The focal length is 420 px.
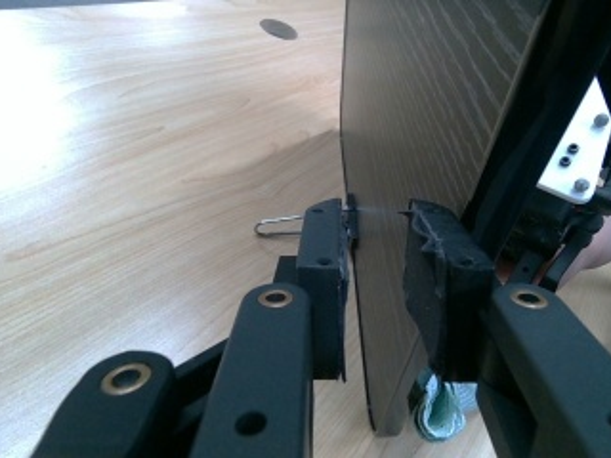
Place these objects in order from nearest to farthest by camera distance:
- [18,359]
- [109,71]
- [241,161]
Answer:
[18,359] < [241,161] < [109,71]

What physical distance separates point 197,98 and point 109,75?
7.3 centimetres

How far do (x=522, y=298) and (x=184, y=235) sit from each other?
24.0 centimetres

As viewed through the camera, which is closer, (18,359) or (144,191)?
(18,359)

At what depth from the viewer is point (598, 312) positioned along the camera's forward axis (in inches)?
14.23

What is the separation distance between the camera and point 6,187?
0.869 feet

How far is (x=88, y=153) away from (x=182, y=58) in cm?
16.6

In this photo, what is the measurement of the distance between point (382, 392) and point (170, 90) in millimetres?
311

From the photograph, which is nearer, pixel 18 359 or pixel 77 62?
pixel 18 359

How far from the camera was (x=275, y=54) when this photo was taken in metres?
0.480

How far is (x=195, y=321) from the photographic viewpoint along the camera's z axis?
24.5 centimetres

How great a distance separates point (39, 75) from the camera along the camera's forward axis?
33.9cm

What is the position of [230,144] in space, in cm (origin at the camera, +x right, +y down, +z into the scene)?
(-6.3, -7.2, 35.5)

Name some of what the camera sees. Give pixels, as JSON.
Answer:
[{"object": "thin board", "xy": [426, 105]}]

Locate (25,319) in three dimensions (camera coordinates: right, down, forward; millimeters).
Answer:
(-142, 46, 219)

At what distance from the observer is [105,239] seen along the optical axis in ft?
0.860

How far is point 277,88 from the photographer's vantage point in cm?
43.4

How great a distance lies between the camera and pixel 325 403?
9.26 inches
